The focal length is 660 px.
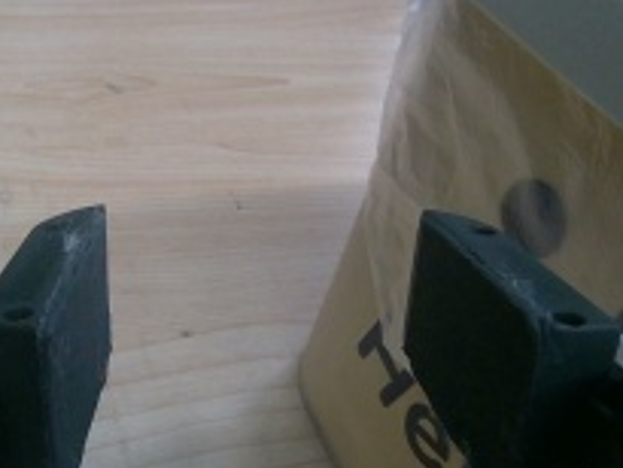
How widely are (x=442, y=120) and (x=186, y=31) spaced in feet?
0.830

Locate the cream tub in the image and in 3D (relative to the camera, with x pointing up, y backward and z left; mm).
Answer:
(618,180), at (8, -104, -44)

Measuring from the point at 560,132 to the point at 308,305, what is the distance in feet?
0.454

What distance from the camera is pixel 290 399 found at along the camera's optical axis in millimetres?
205

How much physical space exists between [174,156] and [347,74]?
13.4 cm

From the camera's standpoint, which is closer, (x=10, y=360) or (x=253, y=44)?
(x=10, y=360)

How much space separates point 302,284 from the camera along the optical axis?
0.243 m

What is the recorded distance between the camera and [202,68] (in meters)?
0.329

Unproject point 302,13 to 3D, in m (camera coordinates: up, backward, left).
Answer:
(0.135, -0.409, 0.007)

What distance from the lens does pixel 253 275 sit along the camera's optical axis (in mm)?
239

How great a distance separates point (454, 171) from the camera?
0.133m

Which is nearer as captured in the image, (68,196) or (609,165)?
(609,165)

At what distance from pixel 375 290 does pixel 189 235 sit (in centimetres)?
10.1

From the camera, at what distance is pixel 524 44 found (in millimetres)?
112

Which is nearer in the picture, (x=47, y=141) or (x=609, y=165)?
(x=609, y=165)

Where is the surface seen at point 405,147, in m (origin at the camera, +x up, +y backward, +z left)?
(0.019, -0.147, -0.019)

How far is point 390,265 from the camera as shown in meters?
0.150

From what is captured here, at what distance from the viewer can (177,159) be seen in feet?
0.894
